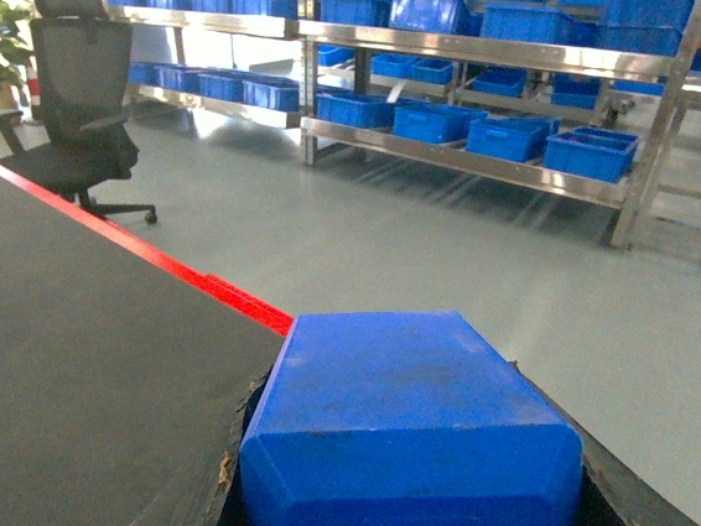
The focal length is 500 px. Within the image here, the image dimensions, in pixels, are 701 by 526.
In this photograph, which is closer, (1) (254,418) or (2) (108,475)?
(1) (254,418)

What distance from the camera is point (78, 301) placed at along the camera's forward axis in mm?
647

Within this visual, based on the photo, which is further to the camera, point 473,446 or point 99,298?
point 99,298

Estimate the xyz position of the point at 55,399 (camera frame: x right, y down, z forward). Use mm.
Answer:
(-295, 137, 491)

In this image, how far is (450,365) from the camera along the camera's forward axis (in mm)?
85

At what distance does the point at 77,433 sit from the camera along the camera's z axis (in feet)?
1.49

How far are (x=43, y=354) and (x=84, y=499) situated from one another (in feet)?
0.72

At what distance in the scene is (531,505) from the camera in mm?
63

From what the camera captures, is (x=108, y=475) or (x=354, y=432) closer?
(x=354, y=432)

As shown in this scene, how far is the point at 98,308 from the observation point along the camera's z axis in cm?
63.4

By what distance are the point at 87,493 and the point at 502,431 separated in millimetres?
445

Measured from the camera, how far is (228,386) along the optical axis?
0.52 meters

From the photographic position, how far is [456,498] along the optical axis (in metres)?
0.06

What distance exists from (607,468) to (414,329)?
4.1cm

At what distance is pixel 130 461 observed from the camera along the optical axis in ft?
1.42

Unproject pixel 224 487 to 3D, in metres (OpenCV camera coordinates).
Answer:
(-0.017, 0.030, 0.065)

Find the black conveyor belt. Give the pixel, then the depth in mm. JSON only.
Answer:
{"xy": [63, 383], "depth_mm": 512}

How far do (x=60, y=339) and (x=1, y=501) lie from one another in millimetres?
218
